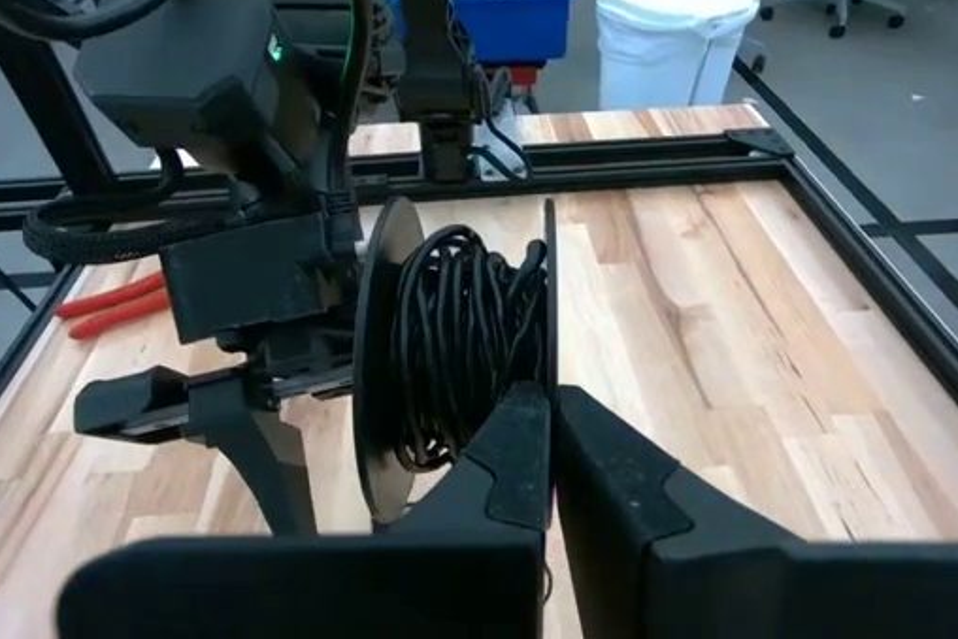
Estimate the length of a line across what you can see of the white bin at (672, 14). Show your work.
Physical size ≈ 39.6 cm
Edge pixels: (597, 40), (742, 34)
Apparent size = √((742 - 597)² + (40 - 34)²) = 145 px
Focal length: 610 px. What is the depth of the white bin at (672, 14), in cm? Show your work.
Distance = focal length × physical size / apparent size = 610 × 39.6 / 145 = 166.6 cm
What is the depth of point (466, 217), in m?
0.629
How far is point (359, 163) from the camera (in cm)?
67.5
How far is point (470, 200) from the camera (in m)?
0.650
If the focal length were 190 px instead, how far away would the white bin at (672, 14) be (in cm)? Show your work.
Distance = focal length × physical size / apparent size = 190 × 39.6 / 145 = 51.9 cm
